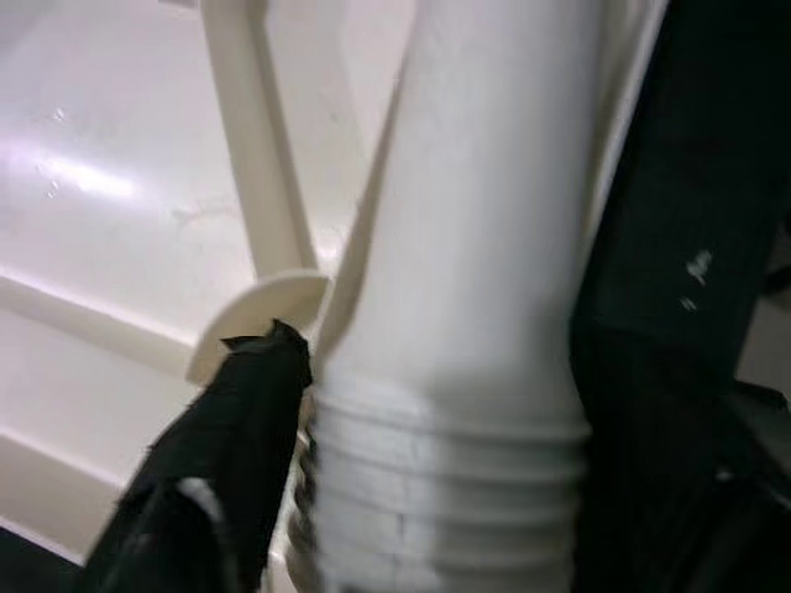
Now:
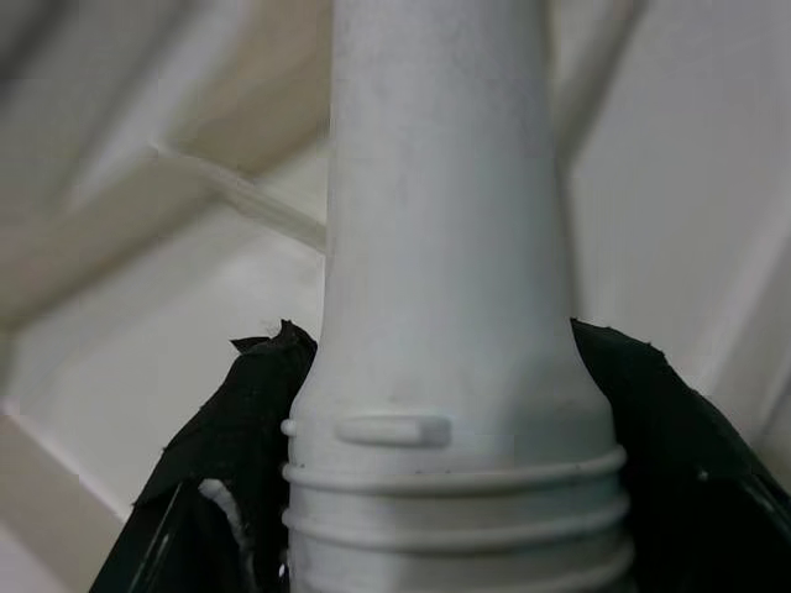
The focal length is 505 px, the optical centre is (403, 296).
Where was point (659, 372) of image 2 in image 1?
on the gripper
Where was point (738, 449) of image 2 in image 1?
on the gripper
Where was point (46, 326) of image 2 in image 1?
out of view
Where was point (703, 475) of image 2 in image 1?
on the gripper
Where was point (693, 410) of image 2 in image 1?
on the gripper
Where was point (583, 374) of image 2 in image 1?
on the gripper
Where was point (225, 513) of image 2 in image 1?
on the gripper
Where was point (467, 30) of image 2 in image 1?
out of view
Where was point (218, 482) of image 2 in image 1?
on the gripper
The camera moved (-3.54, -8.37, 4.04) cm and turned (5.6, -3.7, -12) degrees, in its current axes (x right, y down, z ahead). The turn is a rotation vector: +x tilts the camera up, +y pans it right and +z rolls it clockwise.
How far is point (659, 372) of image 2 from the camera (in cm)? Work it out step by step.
In image 1: it moves with the camera, so can't triangulate
Depth ≈ 7.2 cm
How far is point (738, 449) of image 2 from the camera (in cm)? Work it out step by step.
In image 1: it moves with the camera, so can't triangulate
Depth ≈ 6.0 cm
